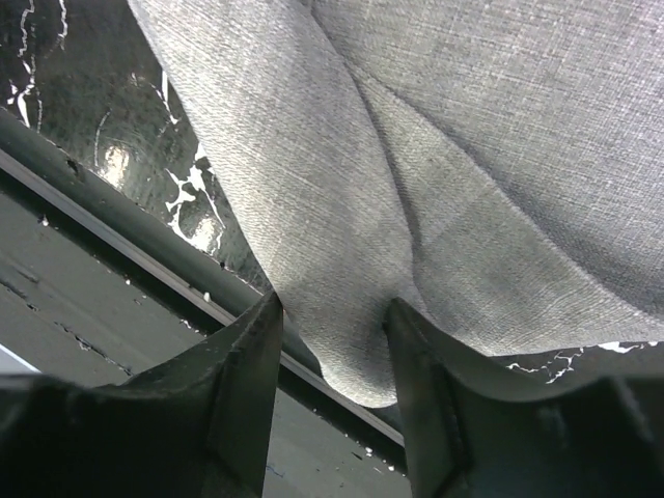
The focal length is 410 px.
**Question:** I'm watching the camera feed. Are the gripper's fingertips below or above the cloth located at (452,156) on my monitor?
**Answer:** below

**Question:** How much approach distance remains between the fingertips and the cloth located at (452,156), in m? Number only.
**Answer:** 0.022

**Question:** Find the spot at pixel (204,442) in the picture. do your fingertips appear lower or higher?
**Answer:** higher

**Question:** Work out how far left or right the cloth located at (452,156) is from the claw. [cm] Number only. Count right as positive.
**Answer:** +3.8

